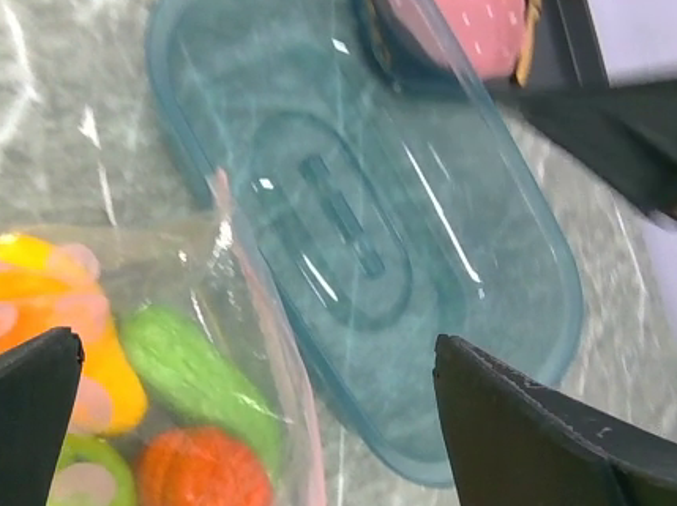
sideways offset the green cucumber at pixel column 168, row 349 vs gripper
Answer in centimeters. Round it.
left: 5
How far is the green cucumber in front of your fingers, counting only the gripper's forward direction? Answer in centimeters. Round it. Digits only.
10
